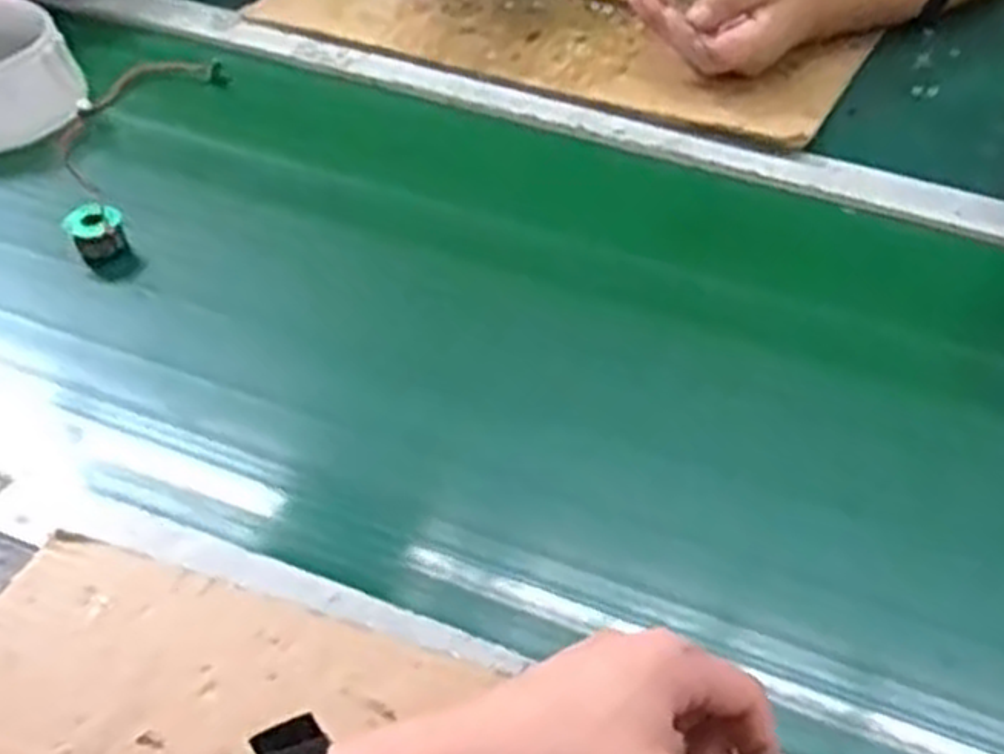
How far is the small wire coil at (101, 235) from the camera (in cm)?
67.2
